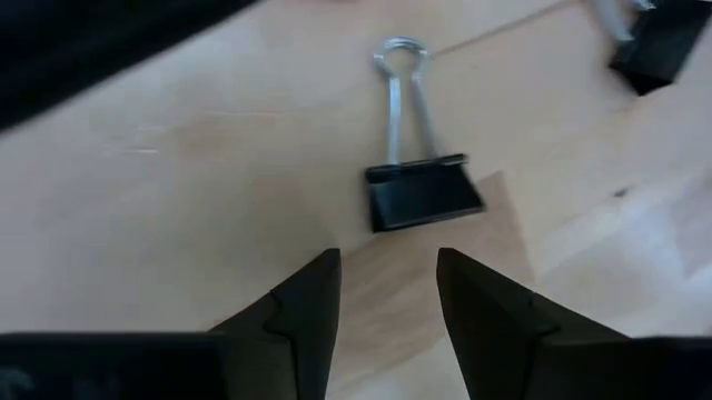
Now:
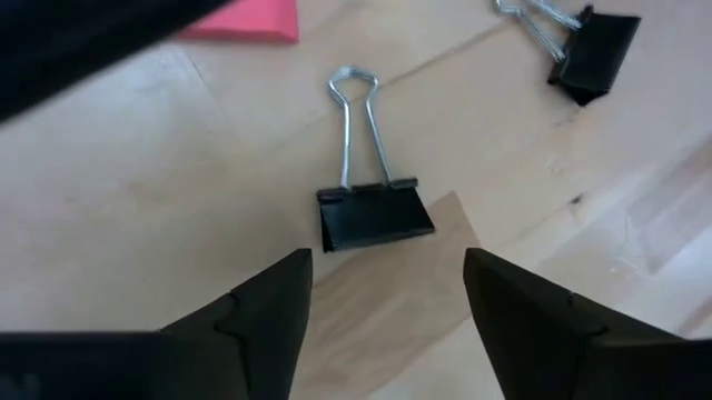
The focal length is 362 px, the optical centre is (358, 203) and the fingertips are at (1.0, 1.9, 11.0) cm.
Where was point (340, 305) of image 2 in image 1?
[377, 274]
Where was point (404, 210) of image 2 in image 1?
[452, 188]
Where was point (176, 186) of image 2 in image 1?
[219, 139]
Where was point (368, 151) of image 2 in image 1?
[416, 126]
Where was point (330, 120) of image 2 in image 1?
[377, 91]
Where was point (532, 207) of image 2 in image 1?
[576, 195]
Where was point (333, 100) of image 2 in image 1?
[378, 71]
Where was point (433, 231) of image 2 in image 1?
[478, 210]
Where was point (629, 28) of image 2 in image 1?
[702, 15]
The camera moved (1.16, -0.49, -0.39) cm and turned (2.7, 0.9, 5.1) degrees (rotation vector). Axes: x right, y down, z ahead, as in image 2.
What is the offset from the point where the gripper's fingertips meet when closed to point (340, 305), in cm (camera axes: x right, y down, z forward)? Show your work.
Match in image 1: (377, 274)
Lens distortion: small
Corrected for the turn = (377, 274) rotated by (-2.7, -0.9, -5.1) degrees = (379, 290)
Disparity in x = 379 − 340 = 39 px
Pixels from centre = 379 − 358 = 21 px
Depth = (focal length × move right − pixels from centre × move ahead) / disparity = (362 × 1.16 − 21 × (-0.39)) / 39 = (419.92 − (-8.19)) / 39 = 428.11 / 39 = 11.0 cm
Right of the camera = (x − centre x) × depth / focal length = (340 − 358) × 11.0 / 362 = -0.5 cm
Down from the camera = (y − centre y) × depth / focal length = (305 − 203) × 11.0 / 362 = 3.1 cm
From the fingertips = (right, down, depth) − fingertips = (-0.5, 3.1, 11.0) − (1.0, 1.9, 11.0) = (-1.5, 1.2, 0.0) cm
Between the fingers? maybe
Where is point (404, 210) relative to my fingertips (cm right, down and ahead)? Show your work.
Match in image 1: (452, 188)
Lens distortion: small
Corrected for the turn = (452, 188) rotated by (-2.7, -0.9, -5.1) degrees = (445, 197)
Disparity in x = 445 − 404 = 41 px
Pixels from centre = 445 − 358 = 87 px
Depth = (focal length × move right − pixels from centre × move ahead) / disparity = (362 × 1.16 − 87 × (-0.39)) / 41 = (419.92 − (-33.93)) / 41 = 453.85 / 41 = 11.1 cm
Right of the camera = (x − centre x) × depth / focal length = (404 − 358) × 11.1 / 362 = 1.4 cm
Down from the camera = (y − centre y) × depth / focal length = (210 − 203) × 11.1 / 362 = 0.2 cm
From the fingertips = (right, down, depth) − fingertips = (1.4, 0.2, 11.1) − (1.0, 1.9, 11.0) = (0.4, -1.7, 0.1) cm
Between the fingers? maybe
